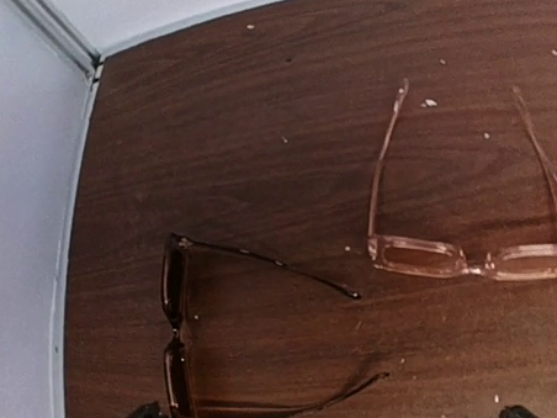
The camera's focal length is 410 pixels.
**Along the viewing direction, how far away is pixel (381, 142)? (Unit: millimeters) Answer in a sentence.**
Pixel (381, 142) appears at a camera distance of 325 millimeters.

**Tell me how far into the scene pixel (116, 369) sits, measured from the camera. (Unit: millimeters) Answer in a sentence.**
As far as I can tell, pixel (116, 369) is 324 millimeters from the camera.

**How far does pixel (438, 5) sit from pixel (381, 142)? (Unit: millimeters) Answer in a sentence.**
The real-world distance between pixel (381, 142) and pixel (438, 5) is approximately 174 millimeters.

